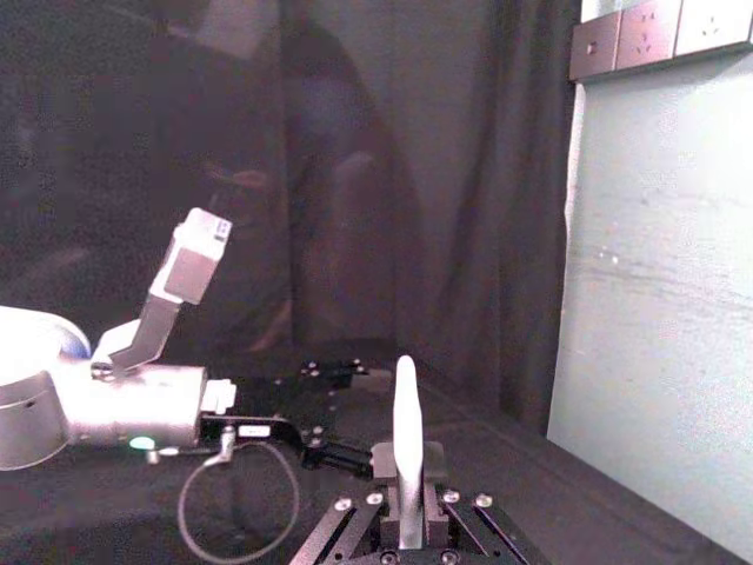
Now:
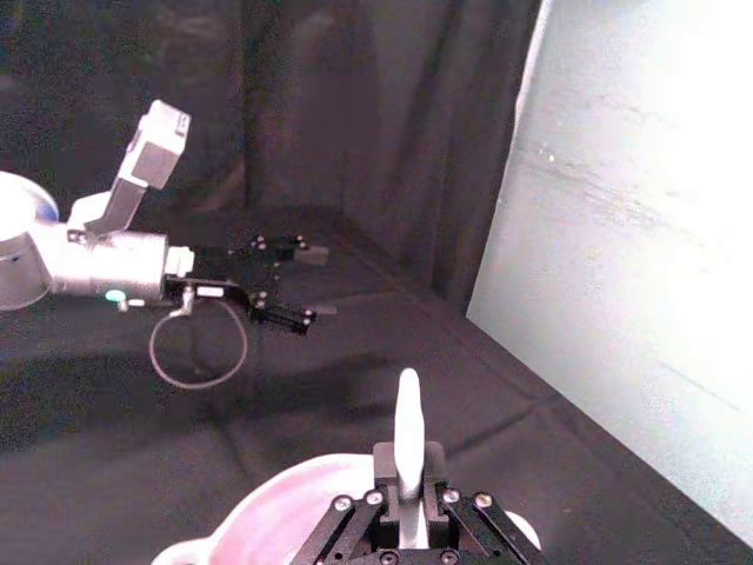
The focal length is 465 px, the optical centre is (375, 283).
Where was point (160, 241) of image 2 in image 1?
[197, 374]
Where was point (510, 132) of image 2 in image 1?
[563, 241]
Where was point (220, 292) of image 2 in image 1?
[266, 431]
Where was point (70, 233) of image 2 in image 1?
[93, 368]
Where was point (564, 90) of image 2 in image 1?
[613, 191]
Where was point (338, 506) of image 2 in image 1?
on the gripper
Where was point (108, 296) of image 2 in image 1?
[134, 443]
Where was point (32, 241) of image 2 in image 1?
[51, 382]
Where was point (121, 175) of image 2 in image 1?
[153, 292]
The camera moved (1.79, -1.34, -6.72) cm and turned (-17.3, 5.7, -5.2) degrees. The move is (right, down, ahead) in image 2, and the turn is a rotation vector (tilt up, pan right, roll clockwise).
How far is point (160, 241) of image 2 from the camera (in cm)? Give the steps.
In image 1: (197, 374)
Lens distortion: small
Corrected for the turn = (197, 374) rotated by (17.3, -5.7, 5.2) degrees = (142, 214)
Disparity in y = 214 − 241 = -27 px
Pixels from centre = 214 − 283 = -69 px
Depth = (focal length × move down − pixels from centre × move ahead) / disparity = (465 × (-1.34) − (-69) × (-6.72)) / (-27) = (-623.1 − 463.68) / (-27) = -1086.78 / (-27) = 40.3 cm
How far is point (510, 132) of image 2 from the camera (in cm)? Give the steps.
In image 1: (563, 241)
Lens distortion: small
Corrected for the turn = (563, 241) rotated by (17.3, -5.7, 5.2) degrees = (531, 112)
Disparity in x = 531 − 510 = 21 px
Pixels from centre = 531 − 375 = 156 px
Depth = (focal length × move right − pixels from centre × move ahead) / disparity = (465 × 1.79 − 156 × (-6.72)) / 21 = (832.35 − (-1048.32)) / 21 = 1880.67 / 21 = 89.6 cm
